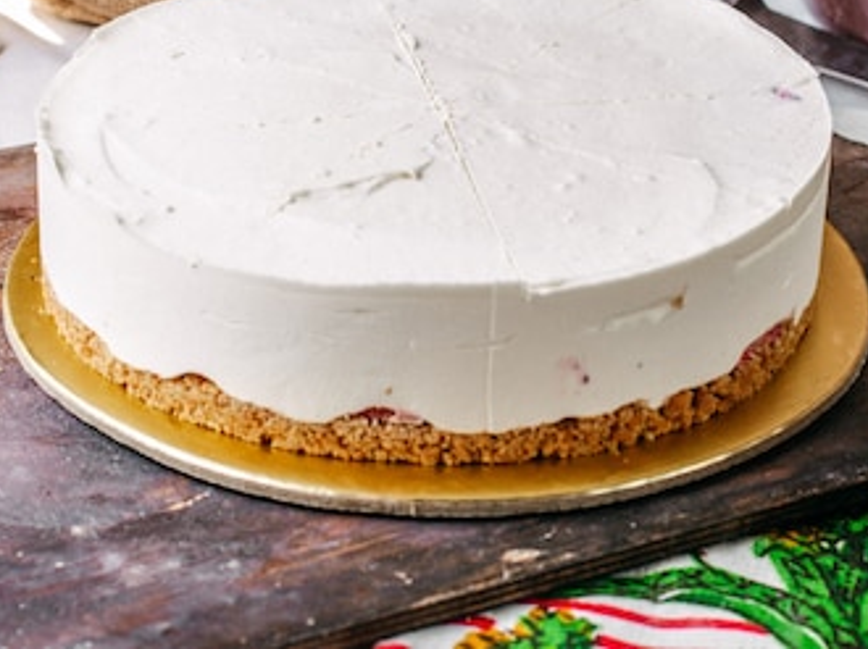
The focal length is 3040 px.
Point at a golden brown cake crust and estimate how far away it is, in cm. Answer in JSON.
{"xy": [422, 434], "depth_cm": 87.8}
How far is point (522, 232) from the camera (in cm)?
87.7
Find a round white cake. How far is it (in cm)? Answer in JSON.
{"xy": [432, 206], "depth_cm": 88.5}
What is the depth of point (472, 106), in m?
0.943
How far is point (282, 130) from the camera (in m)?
0.924
